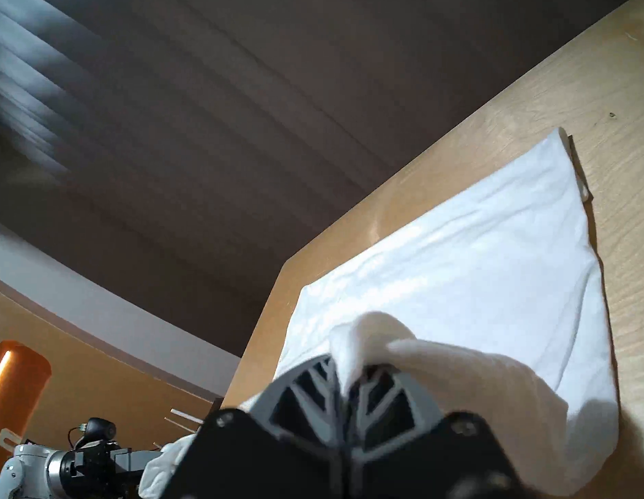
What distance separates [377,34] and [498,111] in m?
0.631

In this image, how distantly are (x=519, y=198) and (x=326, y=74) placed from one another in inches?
35.89

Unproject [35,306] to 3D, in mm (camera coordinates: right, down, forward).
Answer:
(-1252, 238, 1312)

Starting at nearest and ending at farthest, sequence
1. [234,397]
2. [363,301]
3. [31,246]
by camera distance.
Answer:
[363,301], [234,397], [31,246]

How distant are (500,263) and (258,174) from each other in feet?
4.386

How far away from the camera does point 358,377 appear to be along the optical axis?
0.098 meters

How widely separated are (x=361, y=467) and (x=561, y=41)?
1052 mm

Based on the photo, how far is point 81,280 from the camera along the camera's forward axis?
1424mm

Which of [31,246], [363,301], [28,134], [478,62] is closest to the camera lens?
[363,301]

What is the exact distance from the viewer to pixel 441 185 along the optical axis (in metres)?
0.431

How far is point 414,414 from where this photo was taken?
7.8 cm

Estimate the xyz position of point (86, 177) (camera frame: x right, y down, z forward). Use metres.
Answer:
(-1.467, -0.453, 1.980)

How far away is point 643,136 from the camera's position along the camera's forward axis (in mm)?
202

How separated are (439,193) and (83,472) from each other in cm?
58.3

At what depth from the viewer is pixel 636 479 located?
11.1 cm

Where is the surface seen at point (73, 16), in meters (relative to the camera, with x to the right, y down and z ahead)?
(-0.990, -0.921, 1.108)

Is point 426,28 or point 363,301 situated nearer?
point 363,301

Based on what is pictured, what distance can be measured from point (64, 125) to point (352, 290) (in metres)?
2.003

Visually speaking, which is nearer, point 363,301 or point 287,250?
point 363,301

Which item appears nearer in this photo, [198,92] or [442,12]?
[442,12]

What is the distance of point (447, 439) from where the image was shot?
0.224 feet

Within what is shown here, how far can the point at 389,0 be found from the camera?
796mm

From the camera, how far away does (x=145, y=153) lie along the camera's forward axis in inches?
63.93
